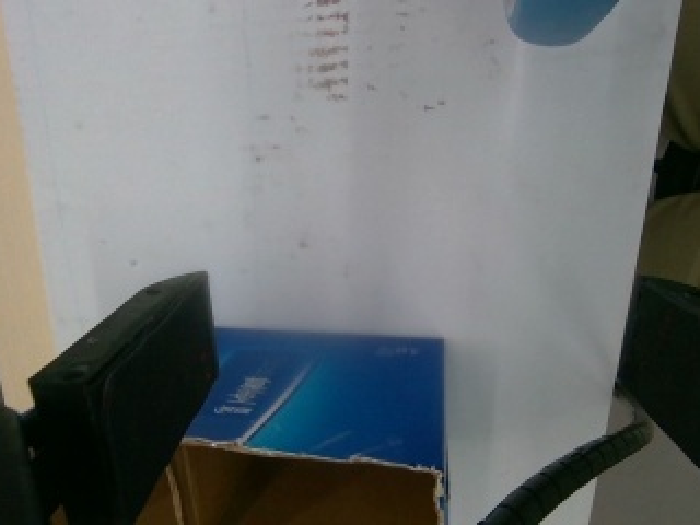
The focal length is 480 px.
Of point x=685, y=327 and point x=504, y=156, nearest the camera position is point x=685, y=327.
From the look of it, point x=508, y=322 is 37.4 cm from the camera.
The box located at x=333, y=394 lies at roughly 30.1 cm from the camera.
From where the picture was taken, point x=480, y=427 is about 40.1 cm away.
The distance between the lens and point x=666, y=401 is 8.2 cm.
distance from the box located at x=333, y=394 to point x=504, y=156 is roughly 20.8 cm
Point x=294, y=165 has a depth from the camera of 37.5 cm.
The distance between the lens and point x=320, y=51 is 35.1 cm.
